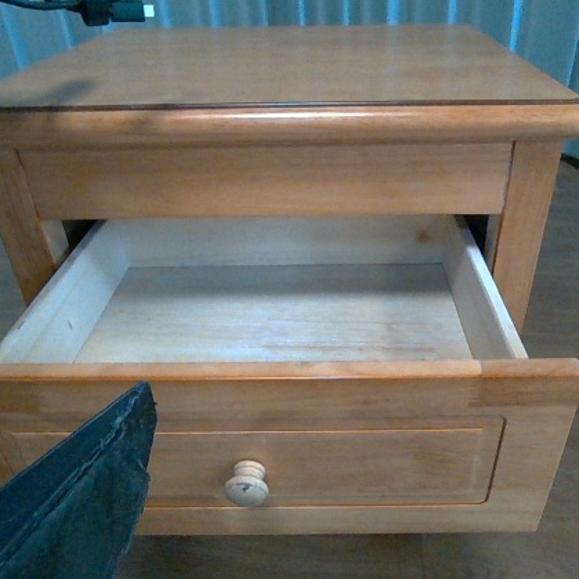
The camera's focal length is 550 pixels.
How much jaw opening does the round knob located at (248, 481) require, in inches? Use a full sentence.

The round knob located at (248, 481) measures 0.9 inches across.

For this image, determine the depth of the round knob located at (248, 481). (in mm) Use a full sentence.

The distance between the lens and the round knob located at (248, 481) is 306 millimetres.

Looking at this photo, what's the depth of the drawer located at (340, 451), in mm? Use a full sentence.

Seen from the camera, the drawer located at (340, 451) lies at a depth of 318 millimetres.

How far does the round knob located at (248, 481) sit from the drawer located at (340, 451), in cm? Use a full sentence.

The straight-line distance between the drawer located at (340, 451) and the round knob located at (248, 481) is 5.5 centimetres.

